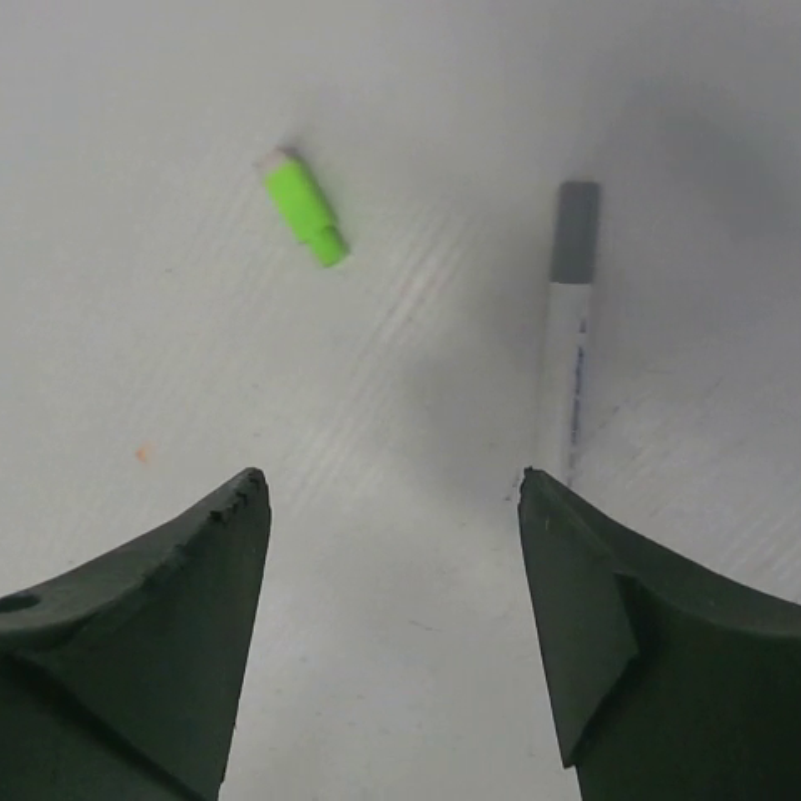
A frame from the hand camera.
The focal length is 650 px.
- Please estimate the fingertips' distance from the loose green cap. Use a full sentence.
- The Euclidean distance from the gripper fingertips to the loose green cap is 10.7 cm.
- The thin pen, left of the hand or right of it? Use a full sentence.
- To line up with the thin pen, the gripper must shift right.
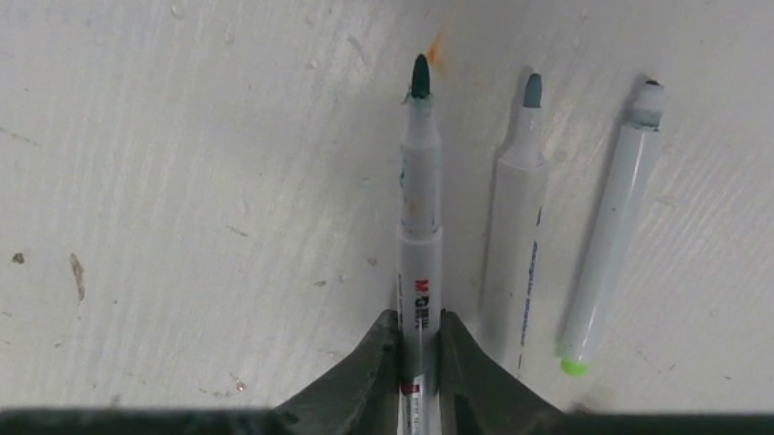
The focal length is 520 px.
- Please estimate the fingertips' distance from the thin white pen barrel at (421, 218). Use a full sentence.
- The Euclidean distance from the gripper fingertips to the thin white pen barrel at (421, 218) is 4.1 cm.
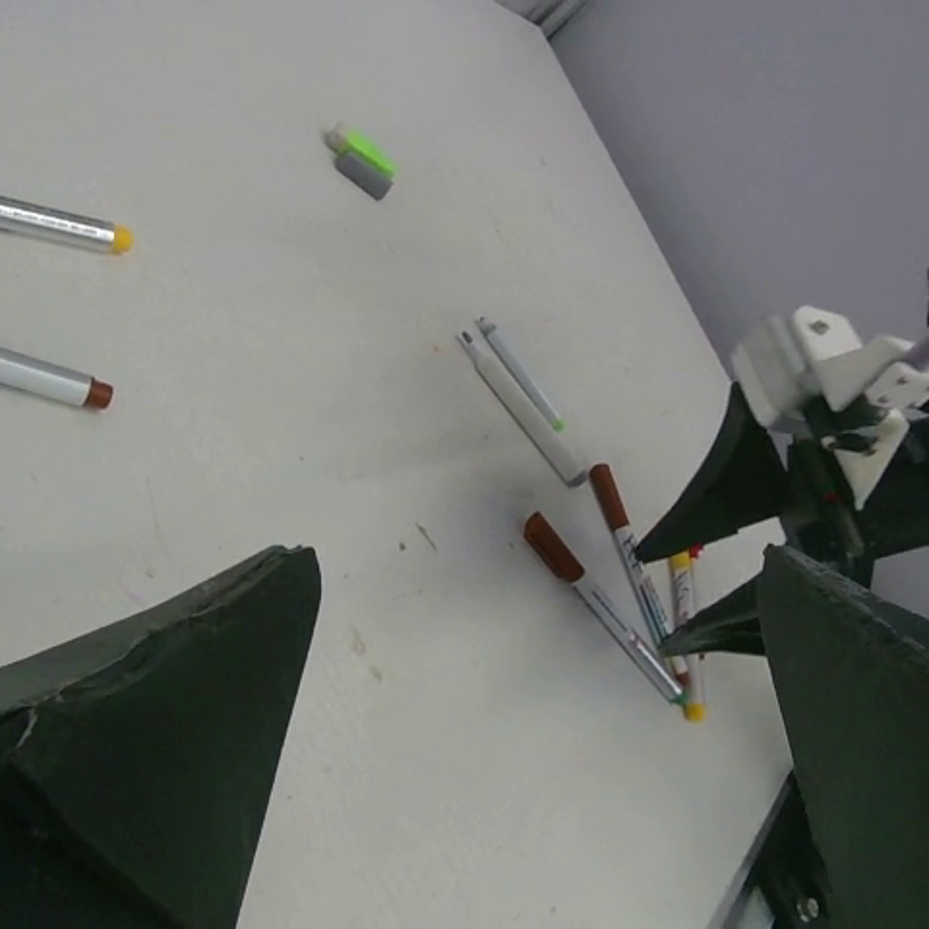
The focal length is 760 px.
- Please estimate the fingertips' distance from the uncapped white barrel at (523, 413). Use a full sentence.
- The Euclidean distance from the gripper fingertips to the uncapped white barrel at (523, 413) is 29.6 cm.
